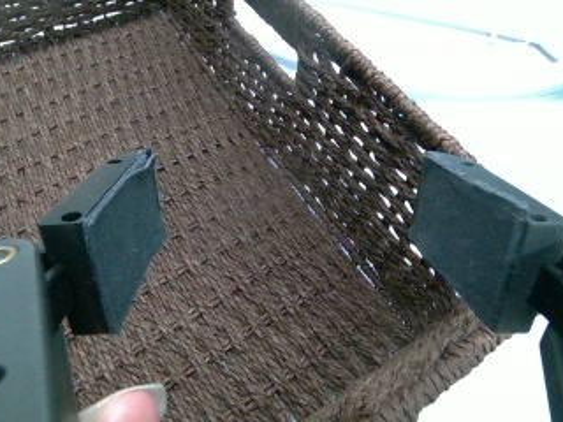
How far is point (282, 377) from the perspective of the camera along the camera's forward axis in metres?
0.21

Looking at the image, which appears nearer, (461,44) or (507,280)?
(507,280)

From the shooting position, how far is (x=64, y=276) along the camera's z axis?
0.249ft

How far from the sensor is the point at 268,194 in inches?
10.42

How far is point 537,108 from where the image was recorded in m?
0.35

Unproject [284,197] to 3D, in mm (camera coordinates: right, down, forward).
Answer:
(1, -9, 265)

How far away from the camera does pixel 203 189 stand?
263 mm

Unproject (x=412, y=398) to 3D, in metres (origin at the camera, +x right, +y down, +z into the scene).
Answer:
(0.035, 0.050, 0.102)

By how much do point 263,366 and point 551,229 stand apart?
0.549 feet

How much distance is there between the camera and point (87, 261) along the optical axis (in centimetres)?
7.6

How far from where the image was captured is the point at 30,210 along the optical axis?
0.24m

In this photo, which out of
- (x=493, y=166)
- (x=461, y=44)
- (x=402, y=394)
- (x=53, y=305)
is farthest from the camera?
(x=461, y=44)

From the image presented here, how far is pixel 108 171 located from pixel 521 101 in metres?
0.38

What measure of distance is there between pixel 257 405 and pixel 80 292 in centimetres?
14.9

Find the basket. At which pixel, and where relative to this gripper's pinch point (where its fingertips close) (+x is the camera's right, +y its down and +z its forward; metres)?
(245, 291), offset (-0.022, 0.052, 0.121)

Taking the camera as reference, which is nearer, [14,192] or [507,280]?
[507,280]

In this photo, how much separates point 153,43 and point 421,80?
24.3 centimetres

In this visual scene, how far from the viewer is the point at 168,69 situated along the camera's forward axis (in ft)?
1.05
